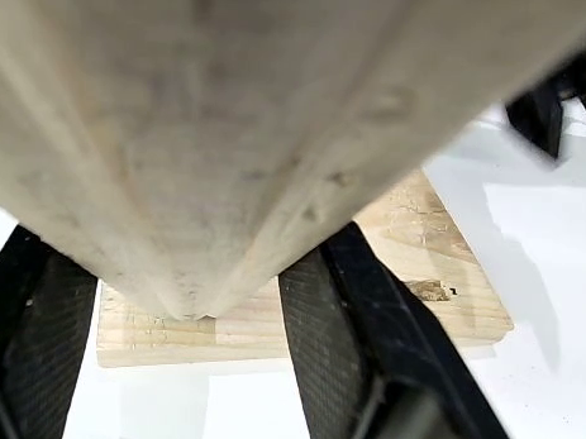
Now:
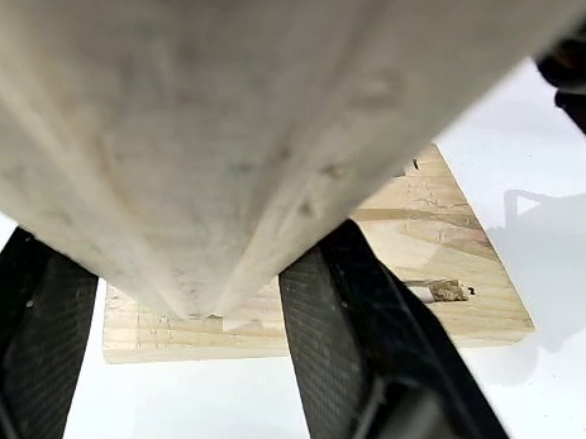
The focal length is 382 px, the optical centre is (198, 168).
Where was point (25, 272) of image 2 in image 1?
on the gripper
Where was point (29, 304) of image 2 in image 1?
on the gripper
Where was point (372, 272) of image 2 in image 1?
on the gripper
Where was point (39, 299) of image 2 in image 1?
on the gripper
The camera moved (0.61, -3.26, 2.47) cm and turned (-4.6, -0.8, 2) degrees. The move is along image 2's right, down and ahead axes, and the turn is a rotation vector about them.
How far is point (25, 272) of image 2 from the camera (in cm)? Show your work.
Same point in image 1: it moves with the camera, so can't triangulate
Depth ≈ 6.3 cm
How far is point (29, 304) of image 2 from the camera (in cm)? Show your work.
Same point in image 1: it moves with the camera, so can't triangulate
Depth ≈ 5.9 cm
